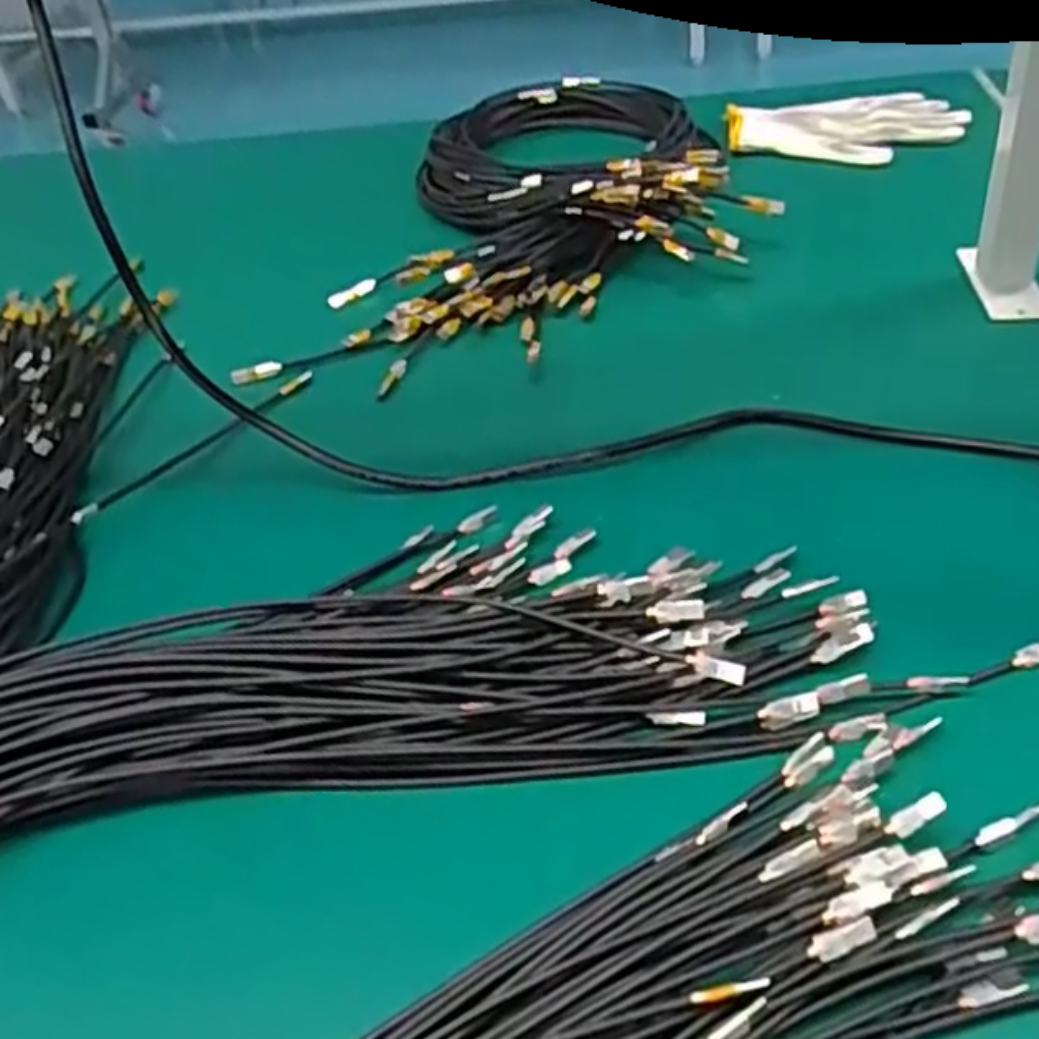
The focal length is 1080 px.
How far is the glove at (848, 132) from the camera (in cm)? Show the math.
Edges: (727, 138), (973, 120)
Actual size: about 21.1 cm
Apparent size = sqrt((973 - 727)^2 + (138 - 120)^2) = 247 px
Depth = focal length * actual size / apparent size = 1080 * 21.1 / 247 = 92.3 cm
